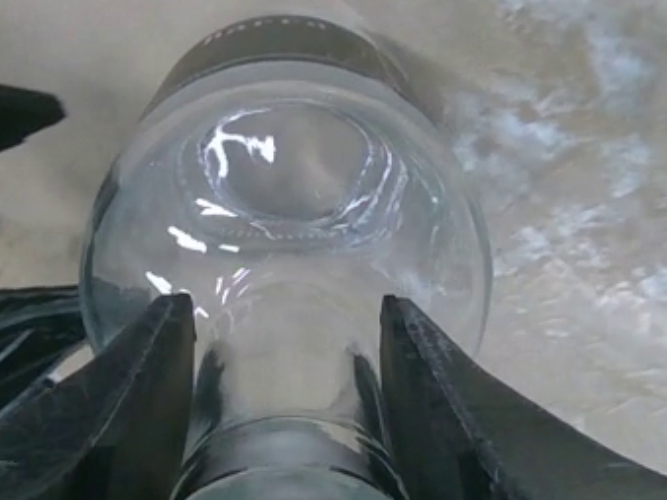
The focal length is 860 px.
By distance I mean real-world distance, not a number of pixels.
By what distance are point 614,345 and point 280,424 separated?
0.710 feet

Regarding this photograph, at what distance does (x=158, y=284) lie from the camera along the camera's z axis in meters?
0.153

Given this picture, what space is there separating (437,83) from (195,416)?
0.206 meters

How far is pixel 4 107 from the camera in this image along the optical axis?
0.298 metres

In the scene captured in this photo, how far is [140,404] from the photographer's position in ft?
0.316

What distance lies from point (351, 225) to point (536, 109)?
0.164 meters

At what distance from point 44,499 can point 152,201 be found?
0.090 metres

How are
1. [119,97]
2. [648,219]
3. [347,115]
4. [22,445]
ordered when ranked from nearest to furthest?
[22,445], [347,115], [648,219], [119,97]

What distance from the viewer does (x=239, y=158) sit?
146mm

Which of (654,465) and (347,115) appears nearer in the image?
(347,115)

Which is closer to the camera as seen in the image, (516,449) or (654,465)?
(516,449)

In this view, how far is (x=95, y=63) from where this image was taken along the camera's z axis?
0.360 m

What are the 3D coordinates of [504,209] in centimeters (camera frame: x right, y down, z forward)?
(6.0, -1.5, 30.4)

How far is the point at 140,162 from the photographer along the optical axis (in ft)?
0.487

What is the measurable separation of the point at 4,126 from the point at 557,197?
0.653 feet

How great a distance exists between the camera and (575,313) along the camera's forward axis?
0.994 ft

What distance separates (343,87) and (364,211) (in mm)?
21

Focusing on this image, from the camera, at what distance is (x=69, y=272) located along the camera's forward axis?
392mm

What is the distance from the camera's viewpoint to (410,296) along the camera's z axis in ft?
0.495

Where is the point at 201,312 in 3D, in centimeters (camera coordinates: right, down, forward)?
(-2.4, 1.1, 15.3)

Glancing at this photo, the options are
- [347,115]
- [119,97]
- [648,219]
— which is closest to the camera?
[347,115]

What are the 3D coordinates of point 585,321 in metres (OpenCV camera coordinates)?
(0.087, 0.025, 0.302)

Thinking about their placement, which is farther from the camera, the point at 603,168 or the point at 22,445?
the point at 603,168
